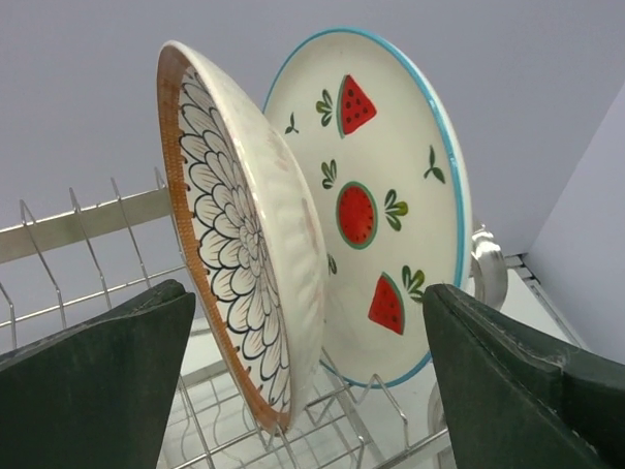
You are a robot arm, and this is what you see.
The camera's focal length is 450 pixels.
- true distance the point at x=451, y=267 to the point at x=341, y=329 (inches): 4.4
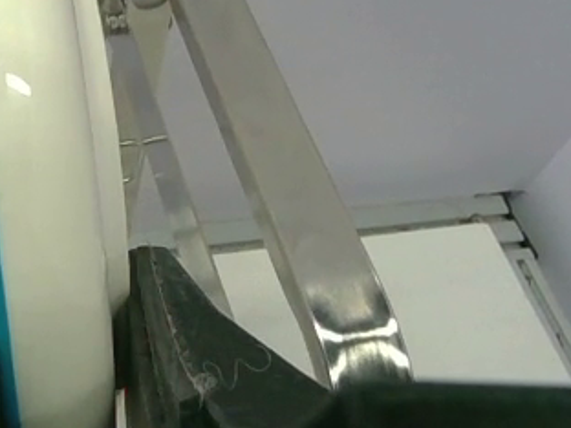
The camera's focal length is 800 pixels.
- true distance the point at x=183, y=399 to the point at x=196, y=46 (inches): 6.4
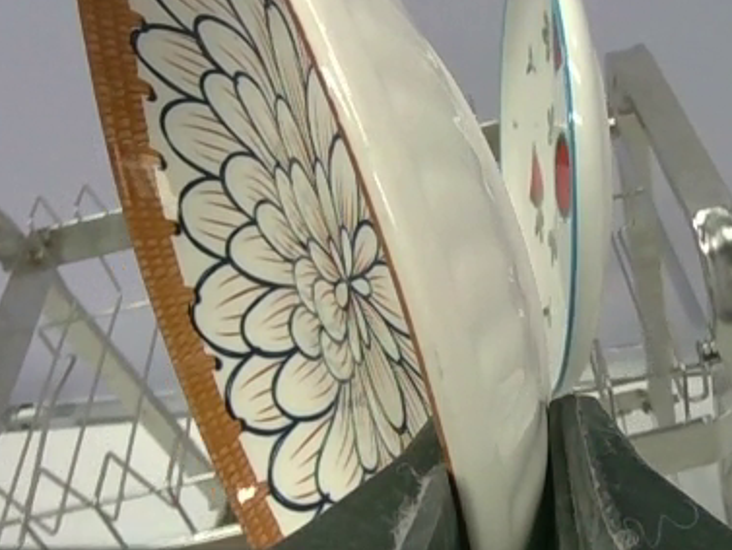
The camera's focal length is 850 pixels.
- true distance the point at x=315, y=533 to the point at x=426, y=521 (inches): 0.4
